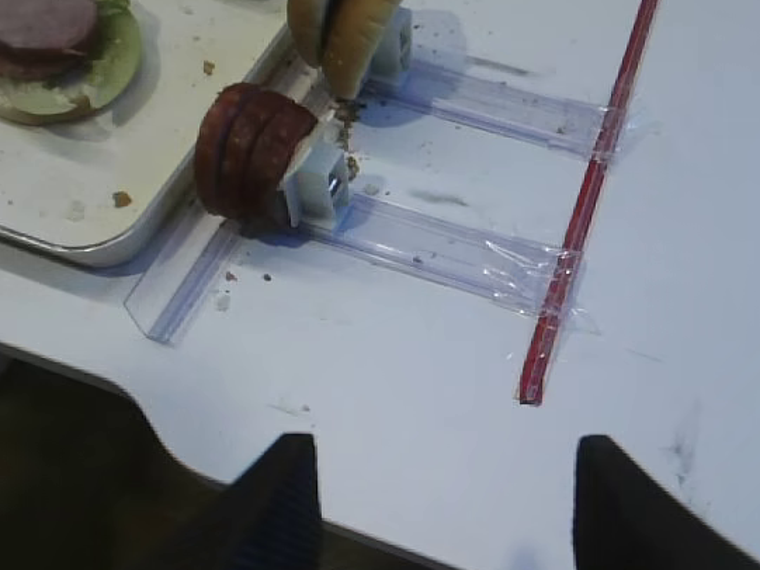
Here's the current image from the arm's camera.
Q1. side-to-side offset of the pale bun at (370,3) from fingertips
Reply in plain English.
A1. Relative to the jaws, the side-to-side position of the pale bun at (370,3) is 3.5 cm left.

Q2. wrist cam: the pale bun at (370,3) above or below the jaws' center line, how far
Reply in plain English.
A2. Aligning the fingers with the pale bun at (370,3), as seen in the wrist camera, takes a vertical move of 8.3 cm up.

Q3. Question for the scene: gripper goes 50 cm ahead in its facing direction — is the pale bun at (370,3) still beyond it? (yes/no)
A3. no

